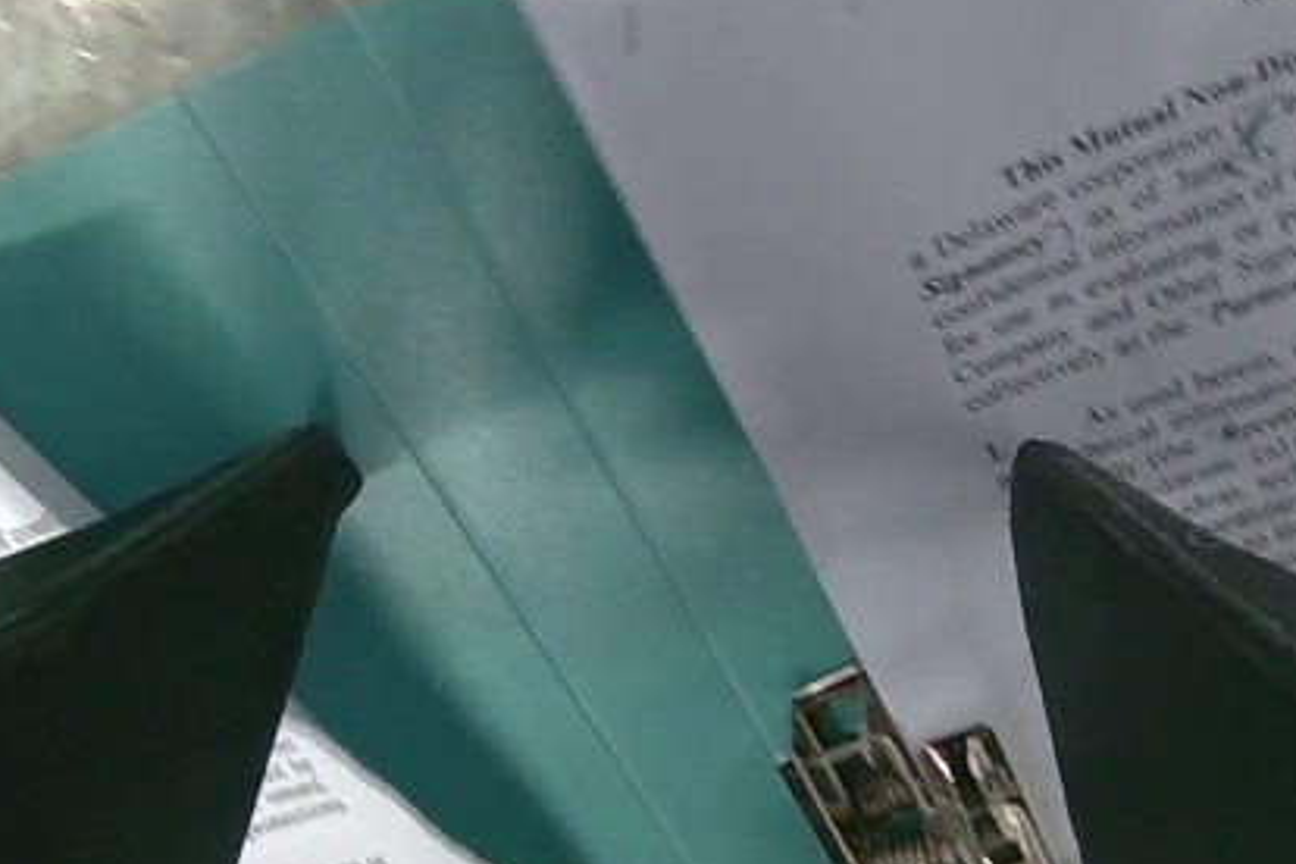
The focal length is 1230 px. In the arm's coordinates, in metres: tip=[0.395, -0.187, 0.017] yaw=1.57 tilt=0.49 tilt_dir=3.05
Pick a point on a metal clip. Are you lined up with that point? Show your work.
Metal clip: at (928, 831)
Where the gripper would land: (663, 453)
Offset right in the picture ≈ 0.038 m
Offset up in the picture ≈ -0.064 m
Picture right, in the arm's axes = (cos(yaw), sin(yaw)) = (cos(1.57), sin(1.57)) = (0.001, 1.000)
Picture up, in the arm's axes = (-sin(yaw), cos(yaw)) = (-1.000, 0.001)
Move = offset right × picture right + offset up × picture up = 0.038 × (0.001, 1.000) + (-0.064) × (-1.000, 0.001) = (0.064, 0.038) m
New position = tip + move = (0.395, -0.187) + (0.064, 0.038) = (0.459, -0.149) m
Distance to move = √(0.064² + 0.038²) = 0.074 m
Lined up (within 0.02 m)? 0.074 ≥ 0.02, so no
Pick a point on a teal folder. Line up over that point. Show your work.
Teal folder: at (364, 230)
Where the gripper would land: (663, 453)
Offset right in the picture ≈ -0.034 m
Offset up in the picture ≈ 0.029 m
Picture right, in the arm's axes = (cos(yaw), sin(yaw)) = (cos(1.57), sin(1.57)) = (0.001, 1.000)
Picture up, in the arm's axes = (-sin(yaw), cos(yaw)) = (-1.000, 0.001)
Move = offset right × picture right + offset up × picture up = -0.034 × (0.001, 1.000) + 0.029 × (-1.000, 0.001) = (-0.029, -0.034) m
New position = tip + move = (0.395, -0.187) + (-0.029, -0.034) = (0.366, -0.221) m
Distance to move = √((-0.029)² + (-0.034)²) = 0.045 m
Lined up already (within 0.02 m)? 0.045 ≥ 0.02, so no
